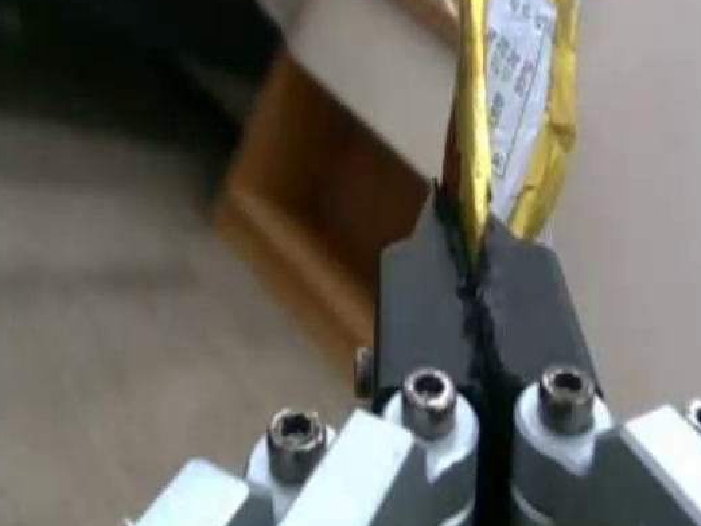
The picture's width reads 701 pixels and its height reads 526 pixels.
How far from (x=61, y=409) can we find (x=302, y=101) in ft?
2.11

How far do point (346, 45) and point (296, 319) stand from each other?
1.136 feet

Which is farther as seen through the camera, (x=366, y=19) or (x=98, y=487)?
(x=366, y=19)

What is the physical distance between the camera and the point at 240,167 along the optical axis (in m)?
1.14

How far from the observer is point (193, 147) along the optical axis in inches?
55.38

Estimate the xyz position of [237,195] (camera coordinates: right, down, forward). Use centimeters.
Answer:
(-19.4, -8.9, 115.1)

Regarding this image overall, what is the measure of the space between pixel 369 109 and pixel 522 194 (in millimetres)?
893

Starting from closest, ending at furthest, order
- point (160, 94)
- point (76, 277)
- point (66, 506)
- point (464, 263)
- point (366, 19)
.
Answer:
point (464, 263), point (66, 506), point (76, 277), point (366, 19), point (160, 94)

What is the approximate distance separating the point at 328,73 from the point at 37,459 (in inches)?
24.57

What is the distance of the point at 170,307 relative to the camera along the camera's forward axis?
90.9 cm

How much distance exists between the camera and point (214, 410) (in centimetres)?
80.1

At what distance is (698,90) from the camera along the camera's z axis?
1171mm

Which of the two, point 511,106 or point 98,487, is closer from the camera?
point 511,106

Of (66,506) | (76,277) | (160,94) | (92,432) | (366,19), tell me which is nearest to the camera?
(66,506)

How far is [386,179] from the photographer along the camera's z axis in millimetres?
1305

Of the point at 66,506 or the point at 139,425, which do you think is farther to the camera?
the point at 139,425

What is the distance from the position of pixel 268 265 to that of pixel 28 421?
20.93 inches

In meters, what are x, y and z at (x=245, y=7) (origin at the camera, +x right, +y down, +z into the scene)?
(-0.176, -0.326, 1.110)

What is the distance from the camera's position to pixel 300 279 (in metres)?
1.09

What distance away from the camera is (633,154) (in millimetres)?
1223

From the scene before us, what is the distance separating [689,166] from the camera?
117.8cm

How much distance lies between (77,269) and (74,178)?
0.686ft

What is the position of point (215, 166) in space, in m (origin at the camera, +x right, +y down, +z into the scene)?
(-0.282, -0.156, 1.407)
